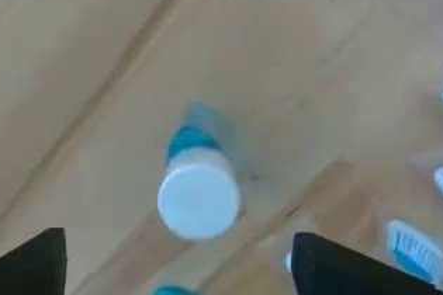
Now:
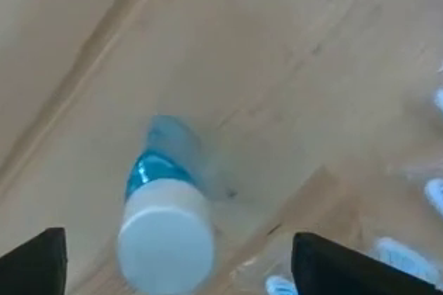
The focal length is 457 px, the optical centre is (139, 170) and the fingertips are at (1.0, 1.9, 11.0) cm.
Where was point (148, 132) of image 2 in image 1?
[185, 114]
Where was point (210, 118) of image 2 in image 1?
[240, 107]
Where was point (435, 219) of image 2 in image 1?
[442, 204]
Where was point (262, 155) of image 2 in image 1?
[284, 143]
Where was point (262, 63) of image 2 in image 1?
[287, 61]
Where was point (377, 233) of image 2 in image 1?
[388, 216]
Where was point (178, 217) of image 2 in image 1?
[212, 173]
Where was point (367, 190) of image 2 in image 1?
[380, 176]
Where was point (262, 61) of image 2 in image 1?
[287, 59]
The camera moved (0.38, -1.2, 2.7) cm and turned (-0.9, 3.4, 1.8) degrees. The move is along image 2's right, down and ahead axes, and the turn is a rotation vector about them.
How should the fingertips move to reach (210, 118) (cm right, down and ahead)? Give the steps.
Match in image 1: (240, 107)
Lens distortion: small
Without the rotation = (240, 107) rotated by (0.9, -3.4, -1.8) degrees = (210, 98)
Disparity in y = 98 - 118 = -20 px
Pixels from centre = 98 - 170 = -72 px
Depth = (focal length · move down - pixels from centre · move ahead) / disparity = (457 · (-1.2) - (-72) · 2.7) / (-20) = (-548.4 - (-194.4)) / (-20) = -354 / (-20) = 17.7 cm
Right of the camera = (x - centre x) · depth / focal length = (210 - 139) · 17.7 / 457 = 2.7 cm
Down from the camera = (y - centre y) · depth / focal length = (118 - 170) · 17.7 / 457 = -2.0 cm
Offset = (right, down, depth) - fingertips = (2.7, -2.0, 17.7) - (1.0, 1.9, 11.0) = (1.7, -3.9, 6.7) cm
Would closing now pinch that exact spot? no
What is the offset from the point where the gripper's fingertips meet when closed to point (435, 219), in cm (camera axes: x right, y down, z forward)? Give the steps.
Match in image 1: (442, 204)
Lens distortion: small
Without the rotation = (442, 204) rotated by (0.9, -3.4, -1.8) degrees = (405, 187)
Disparity in y = 187 - 219 = -32 px
Pixels from centre = 187 - 170 = 17 px
Depth = (focal length · move down - pixels from centre · move ahead) / disparity = (457 · (-1.2) - 17 · 2.7) / (-32) = (-548.4 - 45.9) / (-32) = -594.3 / (-32) = 18.6 cm
Right of the camera ≈ 12.2 cm
Down from the camera ≈ 2.0 cm
Offset = (right, down, depth) - fingertips = (12.2, 2.0, 18.6) - (1.0, 1.9, 11.0) = (11.2, 0.1, 7.6) cm
Would closing now pinch that exact spot? no
